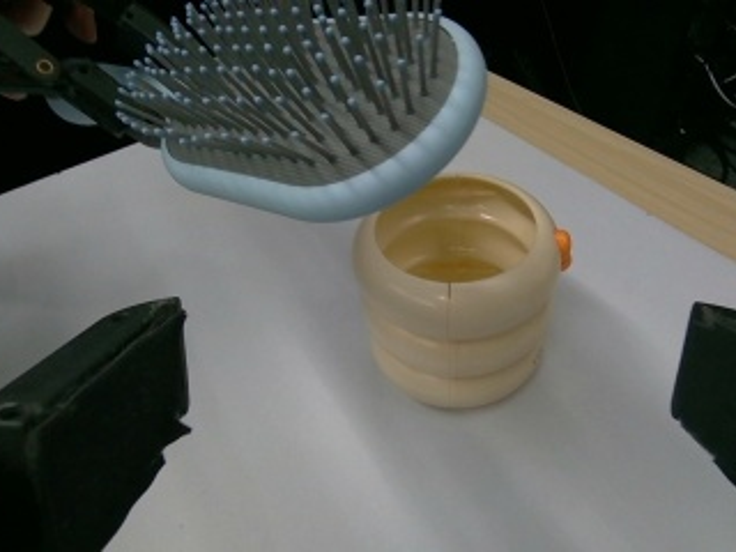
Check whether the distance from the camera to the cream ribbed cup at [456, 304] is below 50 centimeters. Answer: yes
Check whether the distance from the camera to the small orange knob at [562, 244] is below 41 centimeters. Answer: yes
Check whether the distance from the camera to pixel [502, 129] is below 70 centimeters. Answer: yes
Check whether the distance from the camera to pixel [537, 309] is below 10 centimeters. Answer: no
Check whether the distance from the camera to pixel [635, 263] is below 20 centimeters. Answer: no
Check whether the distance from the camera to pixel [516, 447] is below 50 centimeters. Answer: yes
